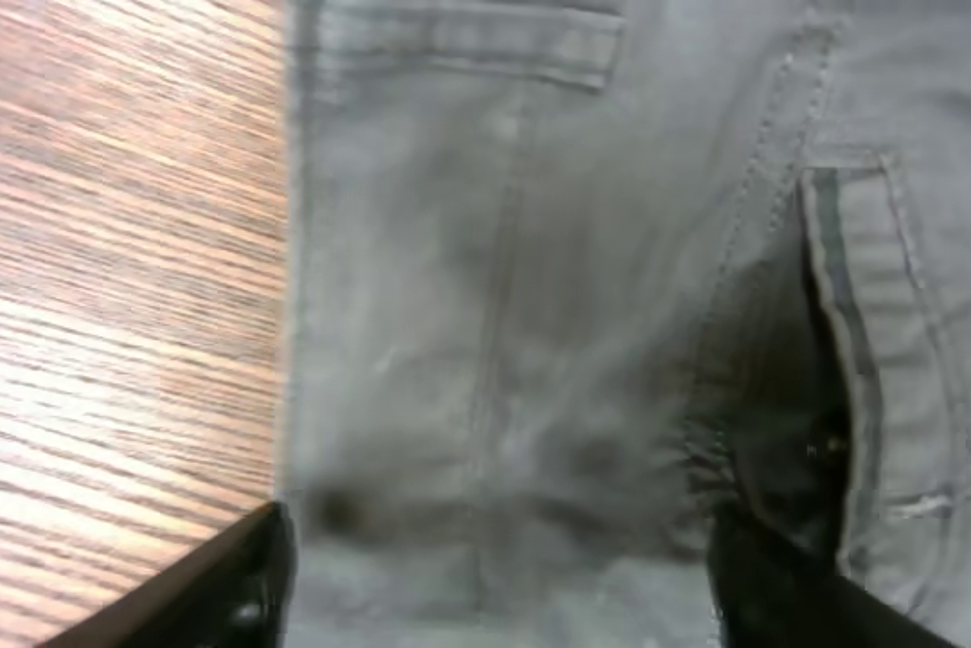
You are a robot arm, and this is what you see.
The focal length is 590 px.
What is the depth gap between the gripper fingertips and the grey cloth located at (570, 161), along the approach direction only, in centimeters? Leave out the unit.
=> 4
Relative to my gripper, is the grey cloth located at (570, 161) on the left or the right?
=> right
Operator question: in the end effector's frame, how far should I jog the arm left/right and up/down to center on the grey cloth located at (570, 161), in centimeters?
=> 1 to the right / 5 up
